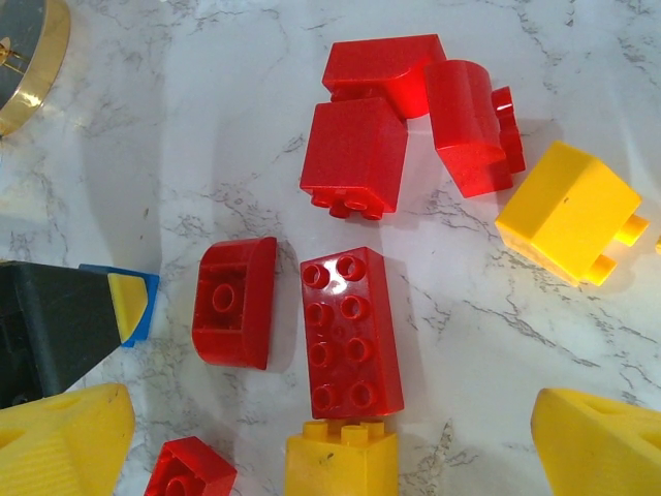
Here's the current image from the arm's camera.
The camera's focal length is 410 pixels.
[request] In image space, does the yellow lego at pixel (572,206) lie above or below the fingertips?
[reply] The yellow lego at pixel (572,206) appears above the fingertips in the picture.
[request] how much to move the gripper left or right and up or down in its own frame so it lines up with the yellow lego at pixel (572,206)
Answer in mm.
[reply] Shift 71 mm right and 34 mm up.
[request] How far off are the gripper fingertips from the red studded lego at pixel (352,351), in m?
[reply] 0.059 m.
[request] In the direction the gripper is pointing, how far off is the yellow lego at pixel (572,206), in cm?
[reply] Around 4.6 cm forward.
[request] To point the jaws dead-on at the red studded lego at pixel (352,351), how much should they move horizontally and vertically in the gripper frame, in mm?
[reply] You'd move 7 mm right and 26 mm down.
